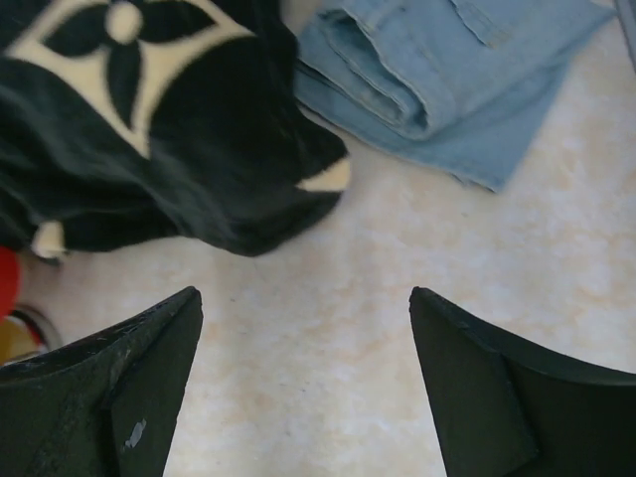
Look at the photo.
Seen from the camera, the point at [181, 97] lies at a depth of 0.25 m.
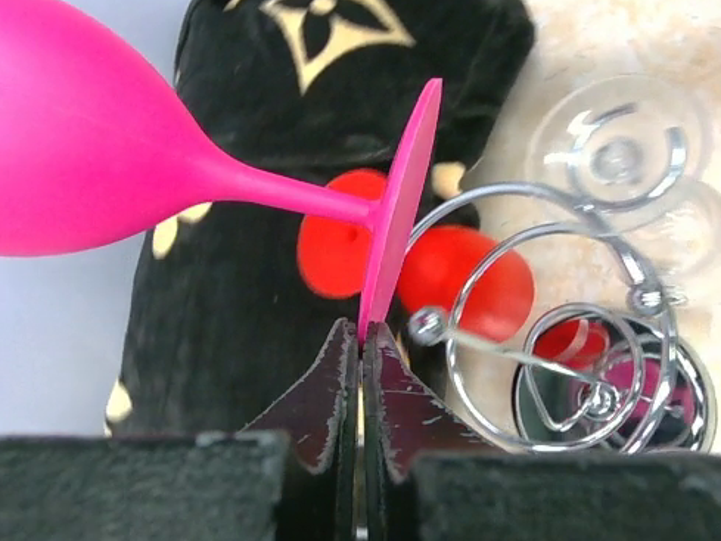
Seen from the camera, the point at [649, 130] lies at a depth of 0.48 m.
